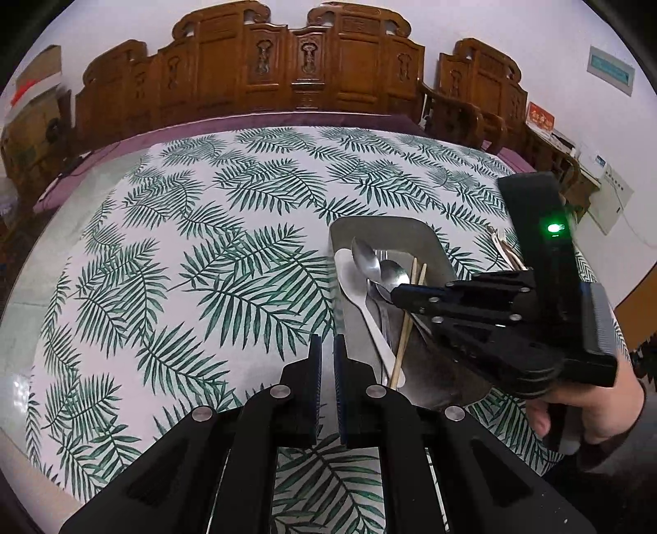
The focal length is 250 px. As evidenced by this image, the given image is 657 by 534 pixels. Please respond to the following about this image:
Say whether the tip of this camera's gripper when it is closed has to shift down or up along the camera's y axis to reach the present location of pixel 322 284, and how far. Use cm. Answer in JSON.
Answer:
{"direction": "up", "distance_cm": 3.0}

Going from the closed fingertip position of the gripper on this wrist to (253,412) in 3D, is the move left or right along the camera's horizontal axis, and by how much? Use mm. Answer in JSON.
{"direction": "left", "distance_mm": 23}

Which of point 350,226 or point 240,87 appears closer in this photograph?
point 350,226

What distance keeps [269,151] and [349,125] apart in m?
0.627

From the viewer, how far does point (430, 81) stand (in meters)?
1.009

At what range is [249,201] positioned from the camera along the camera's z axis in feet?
1.190

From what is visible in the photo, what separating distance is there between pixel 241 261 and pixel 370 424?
259 mm

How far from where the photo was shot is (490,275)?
0.180m

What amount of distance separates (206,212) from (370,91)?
3.769 feet

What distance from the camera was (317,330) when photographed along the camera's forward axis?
244mm

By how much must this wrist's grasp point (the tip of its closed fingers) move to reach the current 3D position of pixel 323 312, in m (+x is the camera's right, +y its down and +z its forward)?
(-0.005, -0.001, 0.127)

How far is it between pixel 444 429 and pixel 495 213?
49.9cm

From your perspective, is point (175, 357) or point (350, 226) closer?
point (175, 357)

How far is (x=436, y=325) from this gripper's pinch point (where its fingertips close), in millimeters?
68

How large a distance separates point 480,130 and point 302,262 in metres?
0.842

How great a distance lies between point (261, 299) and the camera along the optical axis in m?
0.261

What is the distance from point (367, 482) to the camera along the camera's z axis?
0.158m

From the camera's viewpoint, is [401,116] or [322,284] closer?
[322,284]

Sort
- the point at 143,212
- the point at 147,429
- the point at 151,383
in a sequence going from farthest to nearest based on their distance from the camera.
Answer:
the point at 143,212 > the point at 151,383 > the point at 147,429

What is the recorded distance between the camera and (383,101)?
1.042 meters

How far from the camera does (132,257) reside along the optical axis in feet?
0.922

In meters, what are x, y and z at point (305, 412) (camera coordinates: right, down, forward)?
(-0.007, 0.044, 0.075)

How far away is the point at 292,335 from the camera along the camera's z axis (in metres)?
0.239

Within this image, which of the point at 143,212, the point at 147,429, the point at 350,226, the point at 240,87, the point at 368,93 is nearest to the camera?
the point at 147,429

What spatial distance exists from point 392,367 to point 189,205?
374 mm

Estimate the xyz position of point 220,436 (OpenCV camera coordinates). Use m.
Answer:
(-0.033, 0.049, 0.062)

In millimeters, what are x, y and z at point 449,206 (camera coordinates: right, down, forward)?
(218, -132, 404)
